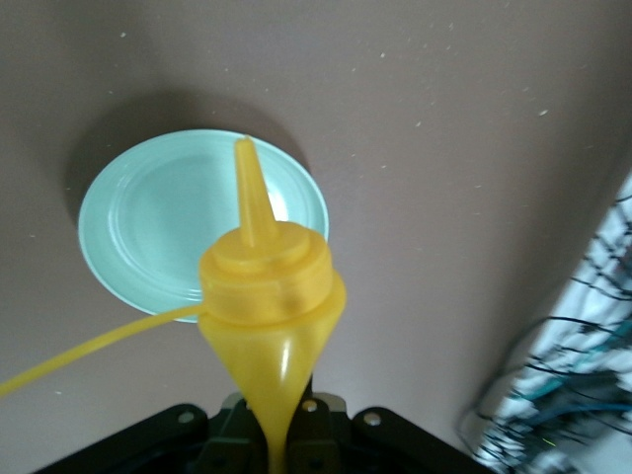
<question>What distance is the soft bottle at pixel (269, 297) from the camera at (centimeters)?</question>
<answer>10.5 cm</answer>
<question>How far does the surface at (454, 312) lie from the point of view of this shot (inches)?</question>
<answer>20.4 in</answer>
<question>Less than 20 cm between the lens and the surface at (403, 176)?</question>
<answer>no</answer>
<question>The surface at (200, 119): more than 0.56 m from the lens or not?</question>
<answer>no</answer>
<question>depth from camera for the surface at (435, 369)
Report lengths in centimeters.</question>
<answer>60.2 cm</answer>
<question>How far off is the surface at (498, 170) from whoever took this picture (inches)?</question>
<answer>15.1 in</answer>
